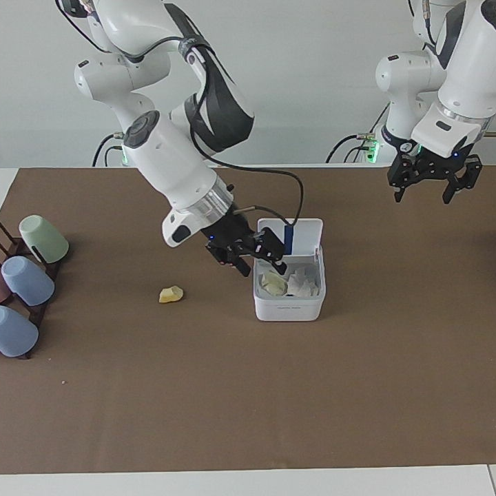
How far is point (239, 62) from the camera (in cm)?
164.9
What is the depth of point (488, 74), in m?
0.54
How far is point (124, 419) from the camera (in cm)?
82.6
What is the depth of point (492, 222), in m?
1.14
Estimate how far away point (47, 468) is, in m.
0.78
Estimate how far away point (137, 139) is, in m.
0.60
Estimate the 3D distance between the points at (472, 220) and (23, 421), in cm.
114.3
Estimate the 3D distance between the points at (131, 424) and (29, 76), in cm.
148.3
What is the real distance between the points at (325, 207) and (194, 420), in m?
0.63
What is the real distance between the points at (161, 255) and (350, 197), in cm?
53.5
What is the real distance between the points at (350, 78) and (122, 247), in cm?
118.2
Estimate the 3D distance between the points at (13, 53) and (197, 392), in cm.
148.1
